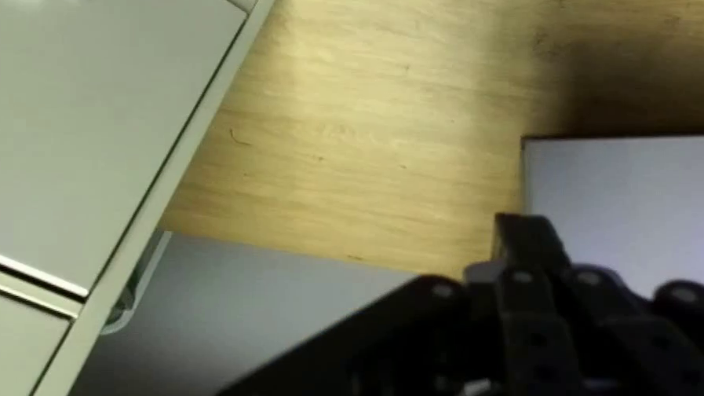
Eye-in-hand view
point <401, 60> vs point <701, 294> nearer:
point <701, 294>
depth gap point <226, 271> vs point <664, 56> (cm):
77
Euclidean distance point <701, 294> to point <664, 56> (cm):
63
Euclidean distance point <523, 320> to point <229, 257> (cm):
137
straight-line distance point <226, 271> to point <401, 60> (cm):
86
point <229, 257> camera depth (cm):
143
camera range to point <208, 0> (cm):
57
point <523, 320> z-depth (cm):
10
